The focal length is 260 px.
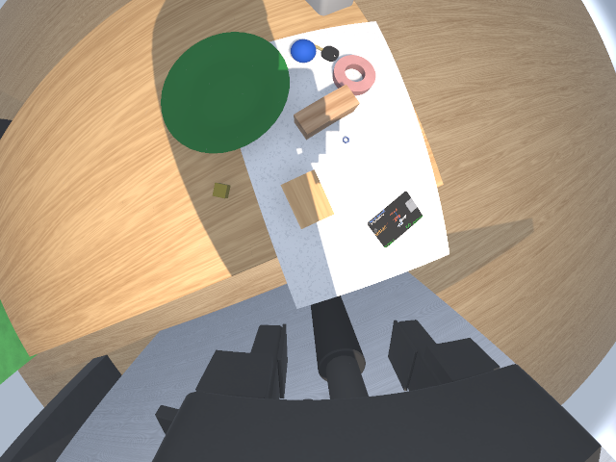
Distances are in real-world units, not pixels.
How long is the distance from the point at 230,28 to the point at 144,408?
1.07 meters

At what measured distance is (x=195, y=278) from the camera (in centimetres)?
40.4

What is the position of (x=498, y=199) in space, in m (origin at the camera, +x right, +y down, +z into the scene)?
(1.162, -0.191, 1.260)

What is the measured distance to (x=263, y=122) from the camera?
1.140 ft

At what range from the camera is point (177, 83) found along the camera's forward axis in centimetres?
33.1

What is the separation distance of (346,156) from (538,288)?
2102 millimetres

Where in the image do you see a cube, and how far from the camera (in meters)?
[221,190], 0.361 meters

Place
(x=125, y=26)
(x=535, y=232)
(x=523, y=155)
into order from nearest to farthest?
(x=125, y=26)
(x=523, y=155)
(x=535, y=232)

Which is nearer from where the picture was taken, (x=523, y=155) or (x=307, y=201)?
(x=307, y=201)

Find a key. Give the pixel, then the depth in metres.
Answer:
(328, 53), 0.343 metres

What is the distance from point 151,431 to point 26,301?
1.753 feet

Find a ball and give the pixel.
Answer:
[303, 51]

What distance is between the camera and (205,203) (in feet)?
1.26

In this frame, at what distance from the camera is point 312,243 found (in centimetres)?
40.0

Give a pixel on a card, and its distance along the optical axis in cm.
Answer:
(395,219), 39.8 cm

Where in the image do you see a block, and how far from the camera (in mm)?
(307, 199), 315 mm

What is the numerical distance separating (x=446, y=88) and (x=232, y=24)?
129.3cm

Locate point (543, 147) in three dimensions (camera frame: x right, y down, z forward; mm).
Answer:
(1678, -594, 1210)

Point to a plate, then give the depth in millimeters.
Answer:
(224, 92), 348 millimeters

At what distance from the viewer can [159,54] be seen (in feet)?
1.08

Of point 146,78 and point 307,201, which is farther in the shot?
point 146,78

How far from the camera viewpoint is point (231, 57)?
0.34 m

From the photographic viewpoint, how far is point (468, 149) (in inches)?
47.35
